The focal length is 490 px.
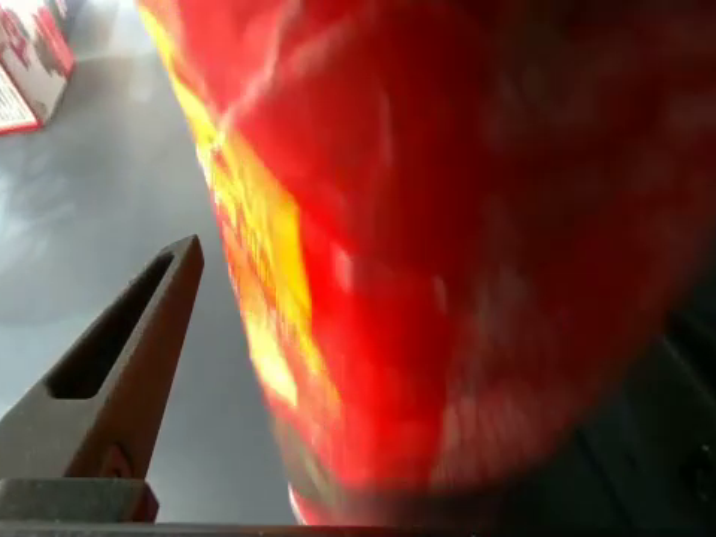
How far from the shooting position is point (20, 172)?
0.983 ft

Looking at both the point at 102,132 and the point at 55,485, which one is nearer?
the point at 55,485

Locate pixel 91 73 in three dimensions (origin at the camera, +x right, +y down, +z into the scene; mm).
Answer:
(-213, -156, 388)

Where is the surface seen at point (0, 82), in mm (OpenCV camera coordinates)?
(-221, -115, 300)

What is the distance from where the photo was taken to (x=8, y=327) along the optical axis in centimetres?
21.6

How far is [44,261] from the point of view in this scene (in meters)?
0.244

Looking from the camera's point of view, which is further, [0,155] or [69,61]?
[69,61]

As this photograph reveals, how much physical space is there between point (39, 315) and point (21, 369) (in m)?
0.029

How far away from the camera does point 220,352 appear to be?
20.1 centimetres

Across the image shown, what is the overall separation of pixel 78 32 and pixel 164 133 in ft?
0.704

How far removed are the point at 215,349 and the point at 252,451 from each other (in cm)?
4.9

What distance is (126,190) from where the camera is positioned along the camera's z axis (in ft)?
0.930

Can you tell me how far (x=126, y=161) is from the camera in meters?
0.303

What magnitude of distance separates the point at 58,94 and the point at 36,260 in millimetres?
176

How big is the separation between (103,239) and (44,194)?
0.064 metres

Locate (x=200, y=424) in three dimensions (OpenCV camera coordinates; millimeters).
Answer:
(-58, 57, 179)

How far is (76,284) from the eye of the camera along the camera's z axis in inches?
9.15

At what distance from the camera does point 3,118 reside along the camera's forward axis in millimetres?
317

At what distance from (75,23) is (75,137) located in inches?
8.48

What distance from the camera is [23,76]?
1.027 feet

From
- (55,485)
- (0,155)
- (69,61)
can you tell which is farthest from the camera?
(69,61)

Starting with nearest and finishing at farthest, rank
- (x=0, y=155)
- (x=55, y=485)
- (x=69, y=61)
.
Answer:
(x=55, y=485)
(x=0, y=155)
(x=69, y=61)
